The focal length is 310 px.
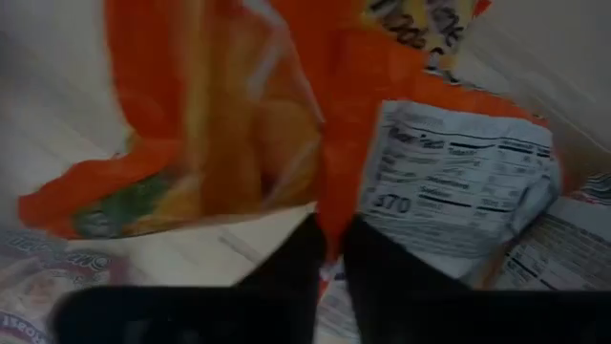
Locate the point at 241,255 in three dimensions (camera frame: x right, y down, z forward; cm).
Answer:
(-4.2, 5.1, 19.4)

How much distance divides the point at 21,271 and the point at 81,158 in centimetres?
9.0

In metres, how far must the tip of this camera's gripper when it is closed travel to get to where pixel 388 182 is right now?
0.027

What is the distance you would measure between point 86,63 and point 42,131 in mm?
51

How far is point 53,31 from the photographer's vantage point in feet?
0.493

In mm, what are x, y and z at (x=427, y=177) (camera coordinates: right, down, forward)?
(46, 1, 118)

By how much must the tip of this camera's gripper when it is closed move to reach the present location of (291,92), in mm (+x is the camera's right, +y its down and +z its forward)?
(-16, -49, 1)

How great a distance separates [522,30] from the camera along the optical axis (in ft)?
0.451

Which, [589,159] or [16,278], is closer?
[589,159]

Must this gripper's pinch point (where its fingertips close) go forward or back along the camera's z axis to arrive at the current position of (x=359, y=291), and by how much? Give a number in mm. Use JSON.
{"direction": "back", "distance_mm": 27}

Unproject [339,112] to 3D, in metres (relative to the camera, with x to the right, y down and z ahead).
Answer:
(0.011, -0.022, 0.110)

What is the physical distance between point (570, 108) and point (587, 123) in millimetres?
13

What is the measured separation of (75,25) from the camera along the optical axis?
0.487ft

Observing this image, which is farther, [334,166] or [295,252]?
[334,166]

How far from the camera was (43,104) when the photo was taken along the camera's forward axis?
0.165m

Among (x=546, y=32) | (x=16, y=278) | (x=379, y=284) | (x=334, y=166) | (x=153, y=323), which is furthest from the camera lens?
(x=16, y=278)

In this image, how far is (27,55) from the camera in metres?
0.156

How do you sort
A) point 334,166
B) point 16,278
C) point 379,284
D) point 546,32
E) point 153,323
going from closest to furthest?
point 153,323 → point 379,284 → point 334,166 → point 546,32 → point 16,278

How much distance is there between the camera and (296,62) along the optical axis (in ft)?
0.360

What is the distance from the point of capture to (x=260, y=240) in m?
0.188

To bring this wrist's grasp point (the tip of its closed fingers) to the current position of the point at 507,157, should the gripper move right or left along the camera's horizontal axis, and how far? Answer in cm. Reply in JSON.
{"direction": "right", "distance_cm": 7.0}

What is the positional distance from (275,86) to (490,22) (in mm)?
104

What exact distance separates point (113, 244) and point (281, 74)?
167mm

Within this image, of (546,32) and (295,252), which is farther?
(546,32)

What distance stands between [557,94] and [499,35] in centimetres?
4.1

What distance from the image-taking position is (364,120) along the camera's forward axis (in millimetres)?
110

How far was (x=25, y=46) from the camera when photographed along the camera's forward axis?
15.4 centimetres
